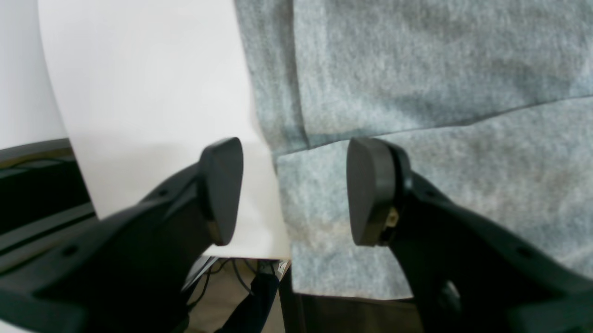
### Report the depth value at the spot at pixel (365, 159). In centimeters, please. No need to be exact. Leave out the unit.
9

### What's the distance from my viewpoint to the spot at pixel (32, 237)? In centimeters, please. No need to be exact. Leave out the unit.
78

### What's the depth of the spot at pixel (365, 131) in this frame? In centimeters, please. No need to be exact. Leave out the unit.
16

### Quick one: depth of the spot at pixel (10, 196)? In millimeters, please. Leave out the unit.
826

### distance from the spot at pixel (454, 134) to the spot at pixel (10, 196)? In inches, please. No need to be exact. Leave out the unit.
50

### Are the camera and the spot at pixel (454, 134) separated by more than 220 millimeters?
No.

